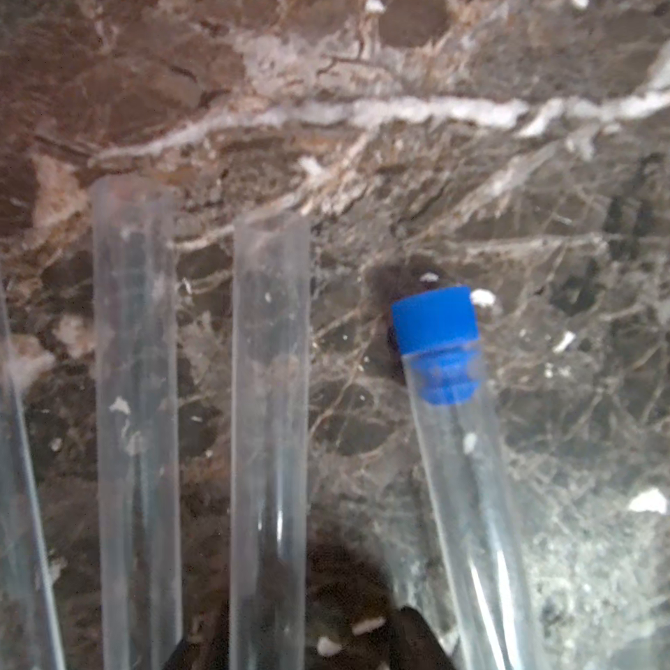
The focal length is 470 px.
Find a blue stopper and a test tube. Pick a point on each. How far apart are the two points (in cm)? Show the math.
Blue stopper: at (433, 316), depth ~ 9.0 cm
Test tube: at (503, 662), depth ~ 9.9 cm
Offset across the image ~ 7.0 cm
Depth offset = 9.9 - 9.0 = 0.9 cm
Straight-line distance = sqrt(offset across the image**2 + depth offset**2) = sqrt(7.0**2 + 0.9**2) = 7.1 cm
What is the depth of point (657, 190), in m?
0.10
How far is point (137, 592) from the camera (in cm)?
9.6
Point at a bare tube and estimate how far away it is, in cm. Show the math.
Position in the image: (131, 203)
Edges: (97, 462), (177, 460)
Span in pixels = sqrt((177 - 97)**2 + (462 - 460)**2) = 80 px
Real span ~ 1.6 cm
Depth = focal length * real span / span in pixels = 470 * 1.6 / 80 = 9.4 cm
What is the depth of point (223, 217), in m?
0.10
